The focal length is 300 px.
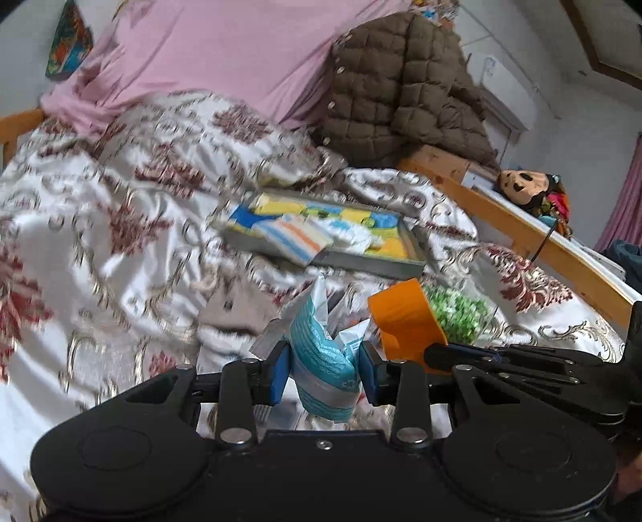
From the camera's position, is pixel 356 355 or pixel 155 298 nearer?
pixel 356 355

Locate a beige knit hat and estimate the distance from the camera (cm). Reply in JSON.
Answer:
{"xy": [237, 309], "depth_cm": 27.0}

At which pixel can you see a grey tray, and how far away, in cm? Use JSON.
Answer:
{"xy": [361, 269], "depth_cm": 52.2}

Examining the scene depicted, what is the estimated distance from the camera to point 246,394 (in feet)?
0.256

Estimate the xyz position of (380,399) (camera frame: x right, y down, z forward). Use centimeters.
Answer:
(2.0, 4.3, 9.9)

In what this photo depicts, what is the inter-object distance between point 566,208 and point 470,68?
131.5 cm

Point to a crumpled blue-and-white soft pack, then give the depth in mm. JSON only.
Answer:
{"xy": [321, 361], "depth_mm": 128}

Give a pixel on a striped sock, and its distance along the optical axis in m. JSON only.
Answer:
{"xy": [297, 237], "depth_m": 0.476}

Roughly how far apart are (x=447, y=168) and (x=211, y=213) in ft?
2.184

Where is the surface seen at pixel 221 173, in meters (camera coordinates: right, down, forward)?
(-0.231, -0.232, 0.615)

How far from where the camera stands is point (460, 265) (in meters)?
0.557

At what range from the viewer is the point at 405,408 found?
0.071m

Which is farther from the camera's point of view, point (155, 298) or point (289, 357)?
point (155, 298)

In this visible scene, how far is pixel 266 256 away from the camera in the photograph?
0.511 metres

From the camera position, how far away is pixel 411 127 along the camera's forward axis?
80.0 cm

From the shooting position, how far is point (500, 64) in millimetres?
1265

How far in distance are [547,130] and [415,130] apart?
2521mm

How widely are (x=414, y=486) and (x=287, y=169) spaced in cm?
72.6

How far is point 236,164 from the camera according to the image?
24.45 inches

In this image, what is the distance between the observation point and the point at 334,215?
705 mm

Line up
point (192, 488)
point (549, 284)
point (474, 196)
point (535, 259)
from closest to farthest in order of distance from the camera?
point (192, 488)
point (549, 284)
point (535, 259)
point (474, 196)
